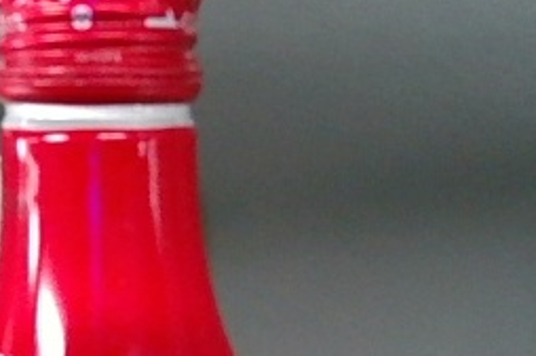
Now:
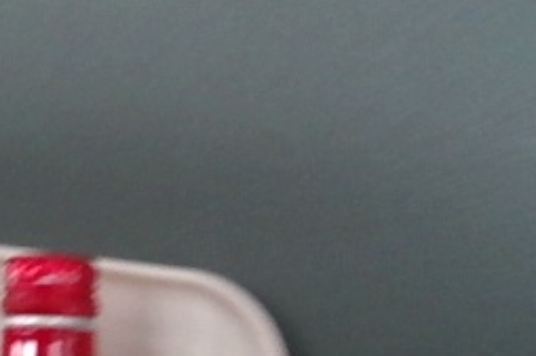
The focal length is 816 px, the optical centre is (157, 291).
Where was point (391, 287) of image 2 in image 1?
[240, 141]
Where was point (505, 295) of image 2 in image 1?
[308, 133]
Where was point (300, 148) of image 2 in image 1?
hidden
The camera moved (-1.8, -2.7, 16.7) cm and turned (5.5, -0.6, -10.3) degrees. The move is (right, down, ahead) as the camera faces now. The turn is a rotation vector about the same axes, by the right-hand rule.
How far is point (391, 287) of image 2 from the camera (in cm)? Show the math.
Same point in image 1: (240, 141)
Lens distortion: small
With the camera's turn undone = (240, 141) rotated by (-5.5, 0.6, 10.3) degrees = (266, 238)
Parallax in x = 266 - 391 = -125 px
Pixels from centre = 266 - 157 = 109 px
Depth = (focal length · move right - pixels from centre · move ahead) / parallax = (816 · (-1.8) - 109 · 16.7) / (-125) = (-1468.8 - 1820.3) / (-125) = -3289.1 / (-125) = 26.3 cm
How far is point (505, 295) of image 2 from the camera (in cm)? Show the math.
Same point in image 1: (308, 133)
Lens distortion: small
With the camera's turn undone = (308, 133) rotated by (-5.5, 0.6, 10.3) degrees = (334, 242)
Parallax in x = 334 - 505 = -171 px
Pixels from centre = 334 - 157 = 177 px
Depth = (focal length · move right - pixels from centre · move ahead) / parallax = (816 · (-1.8) - 177 · 16.7) / (-171) = (-1468.8 - 2955.9) / (-171) = -4424.7 / (-171) = 25.9 cm
